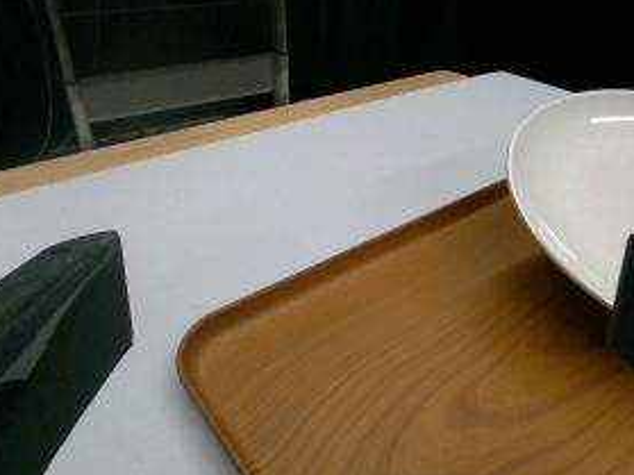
Seen from the camera, point 39,342 lies at a depth of sixty-five millimetres.
Seen from the camera, point 310,139 lies at a depth of four hundred ninety-four millimetres.
Seen from the camera, point 107,185 lies at a depth of four hundred sixteen millimetres.
Seen from the camera, point 407,173 lies at a depth of four hundred thirty-two millimetres.
Seen from the camera, point 360,337 lies at a depth of two hundred sixty-nine millimetres.
Seen from the camera, point 285,421 lies at a depth of two hundred twenty-six millimetres.
